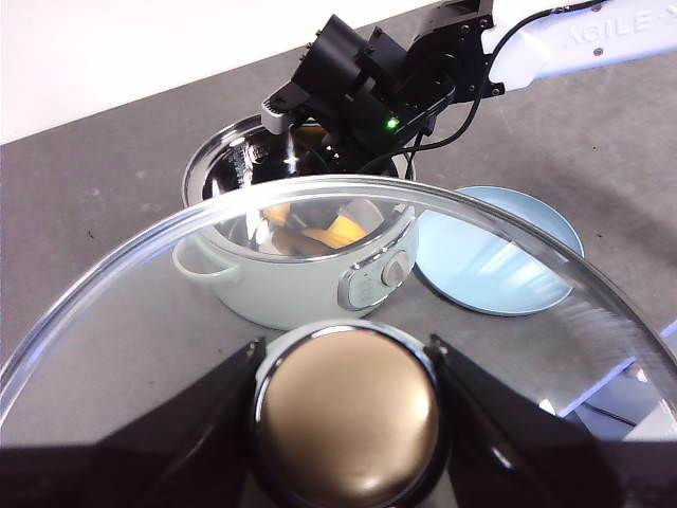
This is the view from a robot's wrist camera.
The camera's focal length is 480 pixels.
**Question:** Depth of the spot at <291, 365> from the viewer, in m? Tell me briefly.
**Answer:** The spot at <291, 365> has a depth from the camera of 0.104 m.

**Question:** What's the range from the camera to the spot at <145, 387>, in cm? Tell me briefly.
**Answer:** Along the camera's viewing axis, the spot at <145, 387> is 49.0 cm out.

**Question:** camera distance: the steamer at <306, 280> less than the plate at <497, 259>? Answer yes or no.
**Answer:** yes

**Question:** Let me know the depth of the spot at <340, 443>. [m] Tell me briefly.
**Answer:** The spot at <340, 443> appears at a camera distance of 0.095 m.

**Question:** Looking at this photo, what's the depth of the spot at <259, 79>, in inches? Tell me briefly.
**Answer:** In this image, the depth of the spot at <259, 79> is roughly 33.8 in.

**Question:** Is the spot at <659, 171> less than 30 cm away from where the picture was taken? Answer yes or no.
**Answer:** no

